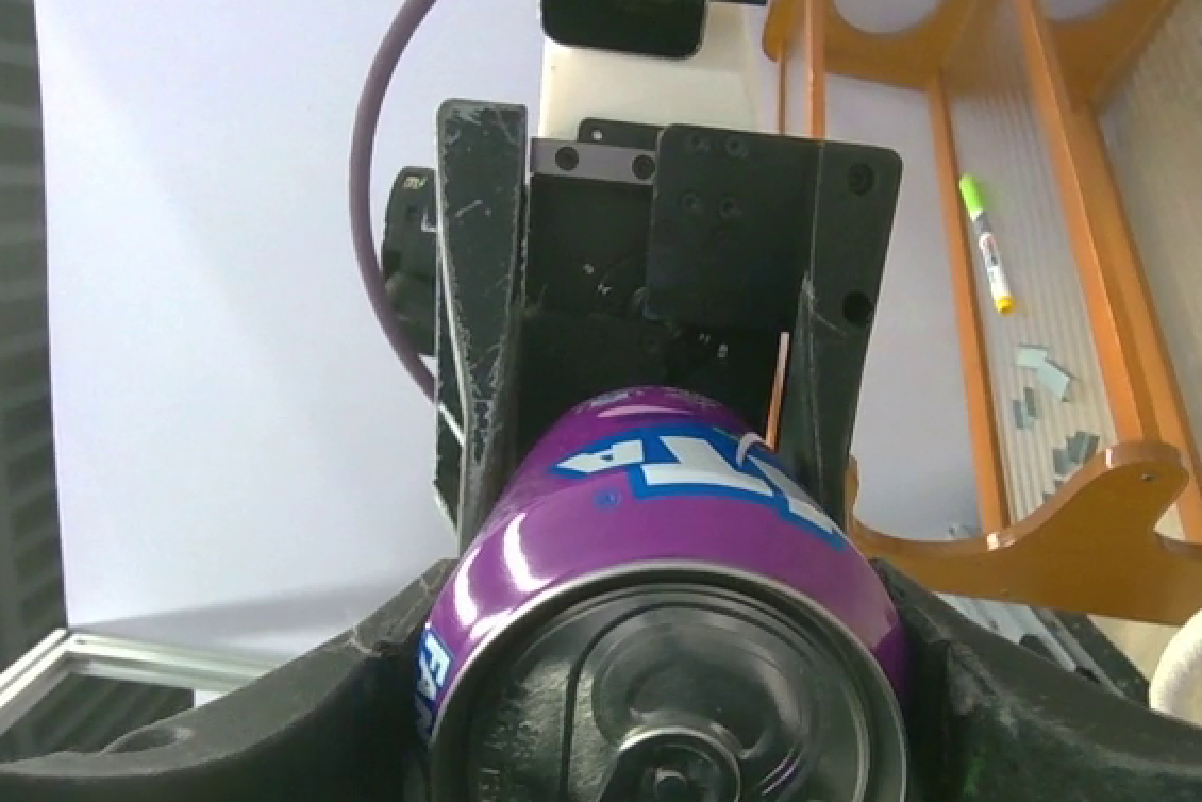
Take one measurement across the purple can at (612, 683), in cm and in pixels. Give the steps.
True size: about 5.2 cm
Endpoints: (418, 683), (905, 683)
Size in the image = 905 - 418 = 487 px
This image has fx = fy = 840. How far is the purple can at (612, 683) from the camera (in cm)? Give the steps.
Distance from the camera = focal length * true size / size in the image = 840 * 5.2 / 487 = 9.0 cm
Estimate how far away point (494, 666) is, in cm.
9.3
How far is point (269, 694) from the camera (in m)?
0.082
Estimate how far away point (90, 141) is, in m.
0.706
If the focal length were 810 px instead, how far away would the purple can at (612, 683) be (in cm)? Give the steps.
Distance from the camera = focal length * true size / size in the image = 810 * 5.2 / 487 = 8.6 cm
